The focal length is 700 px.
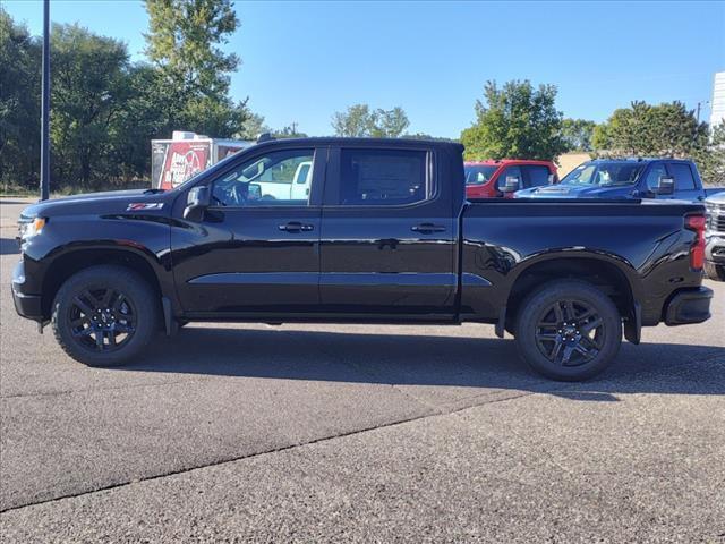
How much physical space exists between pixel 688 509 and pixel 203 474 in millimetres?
2524

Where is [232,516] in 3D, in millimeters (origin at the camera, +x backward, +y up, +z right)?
(-3332, -1168, -621)

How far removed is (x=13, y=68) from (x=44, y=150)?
27.8m

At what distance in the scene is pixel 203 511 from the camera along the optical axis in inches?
133

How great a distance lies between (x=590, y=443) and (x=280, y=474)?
1.94 meters

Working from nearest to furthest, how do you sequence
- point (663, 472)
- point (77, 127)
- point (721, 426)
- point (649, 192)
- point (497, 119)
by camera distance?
point (663, 472)
point (721, 426)
point (649, 192)
point (497, 119)
point (77, 127)

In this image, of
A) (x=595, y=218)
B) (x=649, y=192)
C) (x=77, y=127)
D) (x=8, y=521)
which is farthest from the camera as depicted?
(x=77, y=127)

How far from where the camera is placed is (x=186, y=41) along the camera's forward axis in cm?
4803

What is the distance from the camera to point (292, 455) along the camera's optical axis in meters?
4.08

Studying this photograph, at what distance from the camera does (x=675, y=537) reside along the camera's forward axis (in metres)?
3.22

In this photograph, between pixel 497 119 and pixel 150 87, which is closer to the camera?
pixel 497 119

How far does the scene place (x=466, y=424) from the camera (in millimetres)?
4637

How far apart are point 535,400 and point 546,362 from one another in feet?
1.99

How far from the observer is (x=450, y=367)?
6.09 meters

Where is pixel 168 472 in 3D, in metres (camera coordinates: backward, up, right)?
(-3.81, -1.09, -1.06)

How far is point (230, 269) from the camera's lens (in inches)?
224

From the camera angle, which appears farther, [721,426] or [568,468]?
[721,426]

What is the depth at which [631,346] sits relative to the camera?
7086mm

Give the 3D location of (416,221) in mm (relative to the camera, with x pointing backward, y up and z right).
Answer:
(-5621, 407, 434)

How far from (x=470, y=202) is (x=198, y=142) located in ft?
54.1

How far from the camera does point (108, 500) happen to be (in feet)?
11.4

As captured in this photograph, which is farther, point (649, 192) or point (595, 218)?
point (649, 192)

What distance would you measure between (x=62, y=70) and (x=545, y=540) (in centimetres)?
4580
